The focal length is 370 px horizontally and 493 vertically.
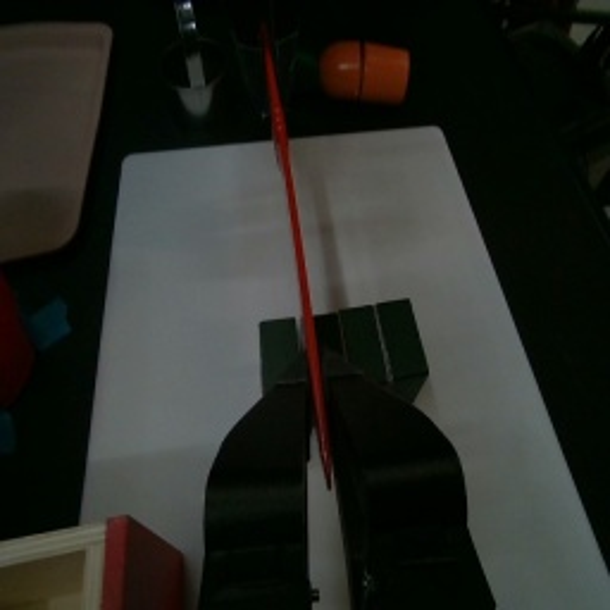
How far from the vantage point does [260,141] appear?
1.038ft

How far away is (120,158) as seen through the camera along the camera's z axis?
30.5cm

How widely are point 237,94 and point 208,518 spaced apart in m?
0.329

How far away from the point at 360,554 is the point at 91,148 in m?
0.316

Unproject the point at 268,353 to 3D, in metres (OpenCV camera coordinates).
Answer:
(-0.020, 0.017, 0.201)

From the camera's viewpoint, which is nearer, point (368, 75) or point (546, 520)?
point (546, 520)

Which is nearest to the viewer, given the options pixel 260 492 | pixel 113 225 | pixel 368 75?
pixel 260 492

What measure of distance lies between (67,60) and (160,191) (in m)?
0.171

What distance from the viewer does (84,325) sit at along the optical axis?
0.797 feet

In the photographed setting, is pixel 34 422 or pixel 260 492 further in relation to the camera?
pixel 34 422

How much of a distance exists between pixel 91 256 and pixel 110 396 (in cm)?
8.9

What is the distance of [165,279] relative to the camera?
25.9cm

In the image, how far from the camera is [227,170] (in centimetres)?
30.2

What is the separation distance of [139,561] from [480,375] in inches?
8.06

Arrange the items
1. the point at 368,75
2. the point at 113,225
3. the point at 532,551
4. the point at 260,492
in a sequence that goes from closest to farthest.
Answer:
the point at 260,492
the point at 532,551
the point at 113,225
the point at 368,75

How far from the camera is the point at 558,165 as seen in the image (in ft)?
1.024

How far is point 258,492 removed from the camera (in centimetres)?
7.1

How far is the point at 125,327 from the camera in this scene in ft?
0.796

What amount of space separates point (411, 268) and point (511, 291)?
7.1 centimetres

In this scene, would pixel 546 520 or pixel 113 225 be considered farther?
pixel 113 225

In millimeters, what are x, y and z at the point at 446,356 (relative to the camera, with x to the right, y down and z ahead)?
(92, 22, 239)

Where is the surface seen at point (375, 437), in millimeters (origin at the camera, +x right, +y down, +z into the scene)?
(15, 21, 81)

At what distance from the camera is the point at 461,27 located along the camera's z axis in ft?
1.290
